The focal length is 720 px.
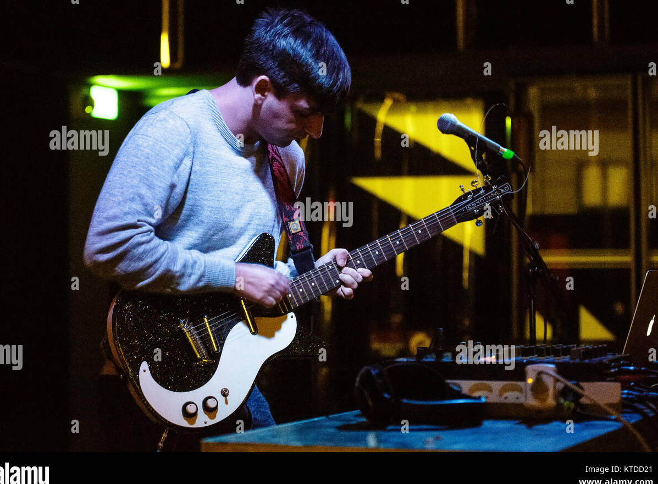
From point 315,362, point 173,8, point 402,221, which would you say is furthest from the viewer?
point 402,221

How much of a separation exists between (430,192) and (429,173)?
118mm

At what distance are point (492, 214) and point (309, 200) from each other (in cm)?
241

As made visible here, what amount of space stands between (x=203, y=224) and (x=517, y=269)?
291cm

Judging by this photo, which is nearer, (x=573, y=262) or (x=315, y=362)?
(x=315, y=362)

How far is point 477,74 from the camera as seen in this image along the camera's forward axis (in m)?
4.24

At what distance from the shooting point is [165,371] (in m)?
1.80

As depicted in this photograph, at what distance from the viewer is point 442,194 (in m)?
4.46

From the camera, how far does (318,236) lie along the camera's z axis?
14.8 ft

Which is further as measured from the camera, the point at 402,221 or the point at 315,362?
the point at 402,221

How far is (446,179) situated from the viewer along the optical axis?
446 centimetres

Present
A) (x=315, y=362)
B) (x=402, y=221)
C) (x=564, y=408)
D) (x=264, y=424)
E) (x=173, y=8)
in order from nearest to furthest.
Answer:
(x=564, y=408) → (x=264, y=424) → (x=315, y=362) → (x=173, y=8) → (x=402, y=221)

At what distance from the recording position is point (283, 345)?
197cm

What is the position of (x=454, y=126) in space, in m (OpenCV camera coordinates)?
(0.34, -0.31, 1.97)

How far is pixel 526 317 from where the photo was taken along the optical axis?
4422 millimetres

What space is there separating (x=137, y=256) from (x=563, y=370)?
1.04 meters

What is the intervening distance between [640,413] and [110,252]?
1354mm

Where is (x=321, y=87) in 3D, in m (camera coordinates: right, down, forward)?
(-0.02, -0.42, 1.95)

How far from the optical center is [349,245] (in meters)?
4.55

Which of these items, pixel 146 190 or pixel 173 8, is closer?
pixel 146 190

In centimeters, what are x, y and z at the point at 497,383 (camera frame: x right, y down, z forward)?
(40, 34, 173)

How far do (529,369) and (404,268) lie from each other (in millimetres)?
2799

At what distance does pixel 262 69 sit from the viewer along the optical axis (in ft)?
6.44
